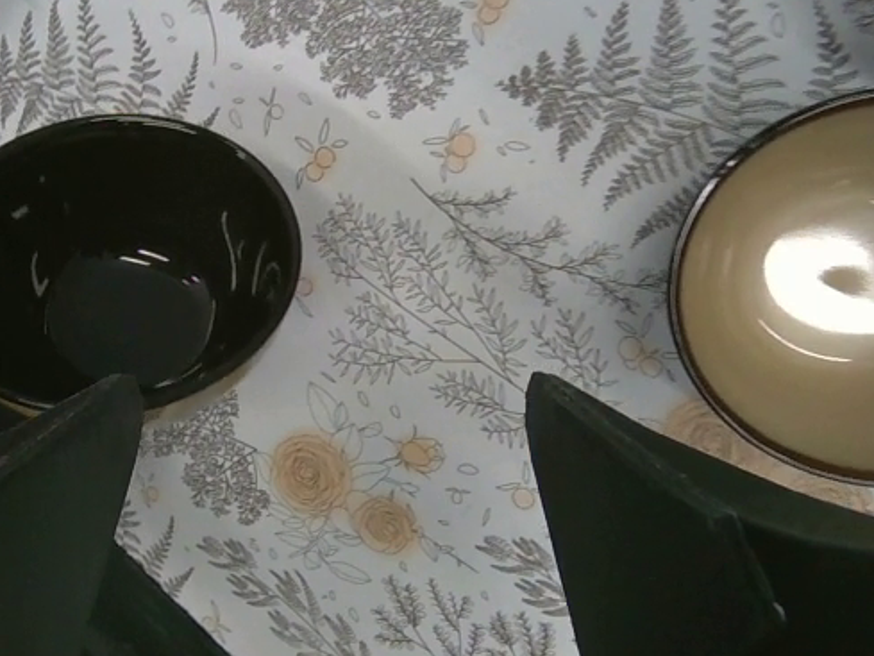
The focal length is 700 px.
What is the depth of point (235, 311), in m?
0.242
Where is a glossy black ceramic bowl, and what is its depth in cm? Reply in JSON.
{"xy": [109, 245], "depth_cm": 25.2}
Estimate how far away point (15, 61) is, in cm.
36.4
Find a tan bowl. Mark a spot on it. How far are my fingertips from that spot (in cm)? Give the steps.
Where the fingertips would meet: pixel (331, 389), depth ~ 14.9 cm
Tan bowl: pixel (792, 247), depth ~ 24.6 cm
Forward = object depth - fingertip depth = 24.6 - 14.9 = 9.7 cm
Right of the fingertips ~ 16.2 cm
Down from the fingertips ~ -3.7 cm
Distance = sqrt(forward**2 + right**2 + down**2) = sqrt(9.7**2 + 16.2**2 + (-3.7)**2) = 19.2 cm
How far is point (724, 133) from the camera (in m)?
0.254
